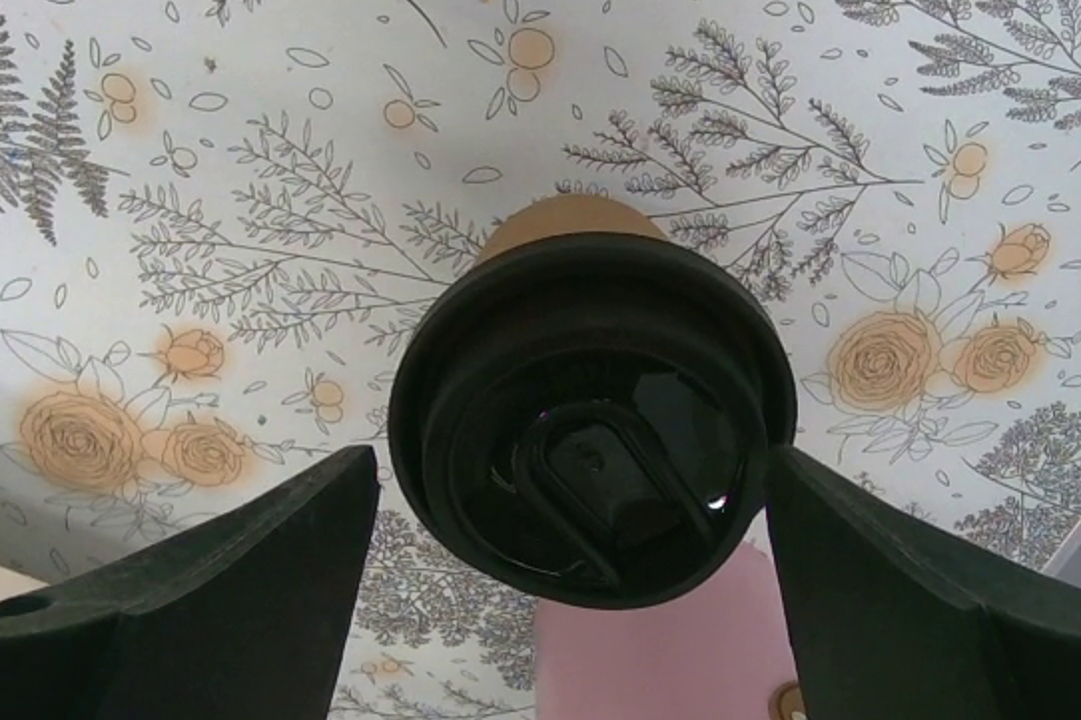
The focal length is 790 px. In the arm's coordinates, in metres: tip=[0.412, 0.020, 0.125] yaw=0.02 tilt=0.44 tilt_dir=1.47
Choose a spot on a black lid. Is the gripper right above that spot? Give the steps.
Black lid: pixel (595, 397)
Going straight down, the gripper lands at: (565, 436)
Error right in the image ≈ 0.005 m
Error up in the image ≈ 0.009 m
Image right, in the arm's axes = (cos(yaw), sin(yaw)) = (cos(0.02), sin(0.02)) = (1.000, 0.020)
Image up, in the arm's axes = (-sin(yaw), cos(yaw)) = (-0.020, 1.000)
Move = error right × image right + error up × image up = 0.005 × (1.000, 0.020) + 0.009 × (-0.020, 1.000) = (0.005, 0.009) m
New position = tip + move = (0.412, 0.020) + (0.005, 0.009) = (0.417, 0.029) m
Distance to move = √(0.005² + 0.009²) = 0.010 m
Lined up (within 0.02 m)? 0.010 < 0.02, so yes
